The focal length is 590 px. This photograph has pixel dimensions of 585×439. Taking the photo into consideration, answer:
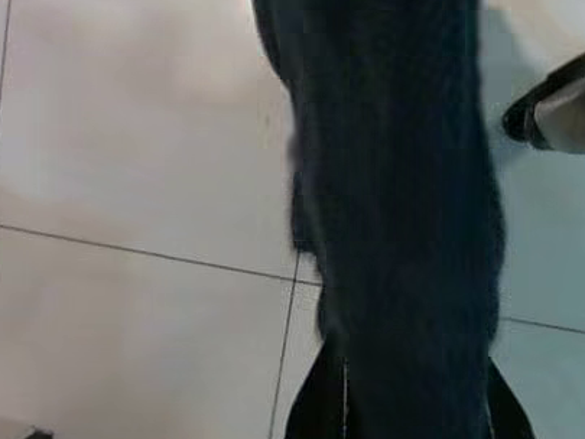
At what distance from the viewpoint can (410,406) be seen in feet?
0.21

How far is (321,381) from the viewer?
8.1 centimetres

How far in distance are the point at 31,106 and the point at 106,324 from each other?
0.36m

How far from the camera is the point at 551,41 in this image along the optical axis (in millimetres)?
755

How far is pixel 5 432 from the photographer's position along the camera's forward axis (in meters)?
0.95

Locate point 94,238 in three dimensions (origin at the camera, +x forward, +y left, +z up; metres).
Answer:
(0.940, 0.303, -0.030)

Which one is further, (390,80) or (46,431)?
(46,431)

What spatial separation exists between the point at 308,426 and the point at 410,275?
0.03 m

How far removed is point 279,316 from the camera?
89.6 cm

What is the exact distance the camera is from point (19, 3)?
939mm

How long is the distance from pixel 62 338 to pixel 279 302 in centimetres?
34.2

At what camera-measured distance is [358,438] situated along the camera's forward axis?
0.07m

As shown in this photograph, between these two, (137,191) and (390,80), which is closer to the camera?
(390,80)

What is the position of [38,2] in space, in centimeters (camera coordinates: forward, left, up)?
(93.4, 38.7, 33.3)

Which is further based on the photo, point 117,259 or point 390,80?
point 117,259

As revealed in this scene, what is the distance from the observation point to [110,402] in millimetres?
936

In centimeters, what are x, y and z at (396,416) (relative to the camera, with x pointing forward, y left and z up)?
(6.6, -1.2, -2.3)

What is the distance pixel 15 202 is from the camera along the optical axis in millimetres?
951

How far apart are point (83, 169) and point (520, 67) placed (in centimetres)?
66.8

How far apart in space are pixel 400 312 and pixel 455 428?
14 mm
